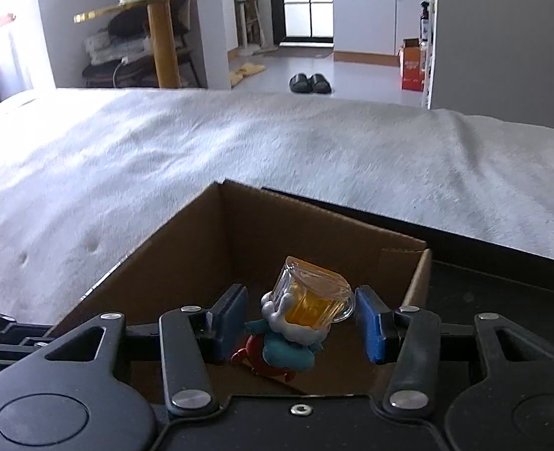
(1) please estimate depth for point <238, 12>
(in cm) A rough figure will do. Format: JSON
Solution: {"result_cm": 265}
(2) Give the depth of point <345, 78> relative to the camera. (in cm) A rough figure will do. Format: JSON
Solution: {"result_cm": 213}
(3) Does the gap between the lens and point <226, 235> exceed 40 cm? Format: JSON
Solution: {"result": false}
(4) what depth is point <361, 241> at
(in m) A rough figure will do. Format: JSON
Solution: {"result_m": 0.20}
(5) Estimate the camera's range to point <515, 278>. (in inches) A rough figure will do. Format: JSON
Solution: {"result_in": 10}
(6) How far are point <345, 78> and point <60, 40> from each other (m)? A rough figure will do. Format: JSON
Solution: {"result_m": 1.64}
